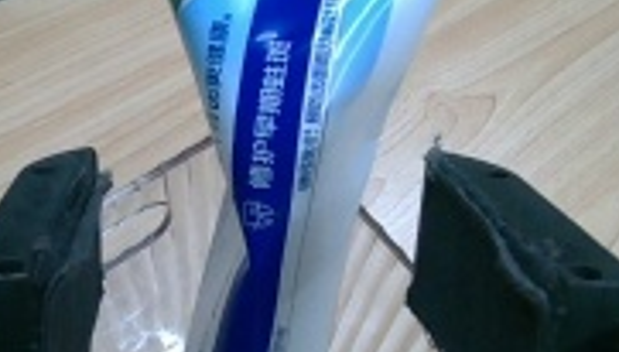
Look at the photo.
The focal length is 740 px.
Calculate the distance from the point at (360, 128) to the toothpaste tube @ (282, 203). roughly 1.7 cm
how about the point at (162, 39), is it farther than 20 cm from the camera yes
